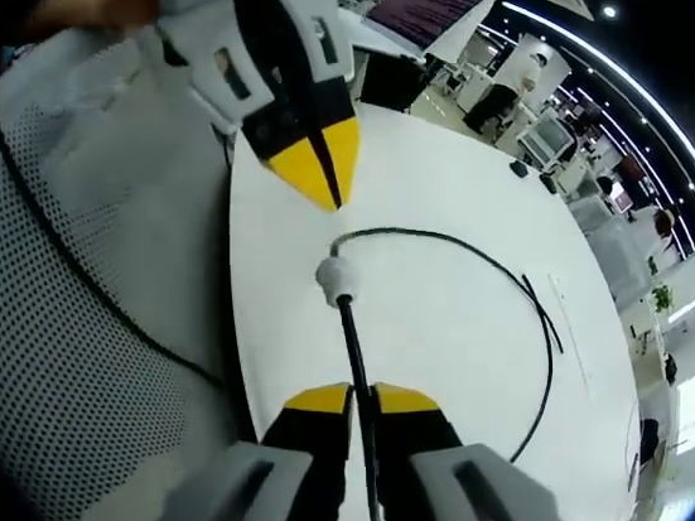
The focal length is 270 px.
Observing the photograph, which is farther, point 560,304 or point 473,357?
point 560,304

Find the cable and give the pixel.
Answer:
[351,342]

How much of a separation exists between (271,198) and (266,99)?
0.20 m

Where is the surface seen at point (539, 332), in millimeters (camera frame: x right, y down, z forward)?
(317, 119, 347)

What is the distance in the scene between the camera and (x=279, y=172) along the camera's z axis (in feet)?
0.36

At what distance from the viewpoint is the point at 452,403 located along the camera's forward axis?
0.782 ft

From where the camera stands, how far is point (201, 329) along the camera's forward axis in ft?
0.62

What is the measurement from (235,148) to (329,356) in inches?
11.11

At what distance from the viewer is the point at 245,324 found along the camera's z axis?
0.21 metres

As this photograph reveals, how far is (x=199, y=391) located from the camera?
15.9 cm

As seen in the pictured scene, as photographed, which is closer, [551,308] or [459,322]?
[459,322]

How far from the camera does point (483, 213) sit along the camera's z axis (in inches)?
17.53

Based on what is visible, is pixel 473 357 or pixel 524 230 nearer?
pixel 473 357

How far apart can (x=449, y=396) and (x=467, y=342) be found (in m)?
0.07

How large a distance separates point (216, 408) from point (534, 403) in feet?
1.30

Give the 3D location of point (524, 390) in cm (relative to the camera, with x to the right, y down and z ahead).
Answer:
(24.3, 18.1, 27.8)

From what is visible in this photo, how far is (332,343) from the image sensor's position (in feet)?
0.76

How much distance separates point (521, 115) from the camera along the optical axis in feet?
8.68
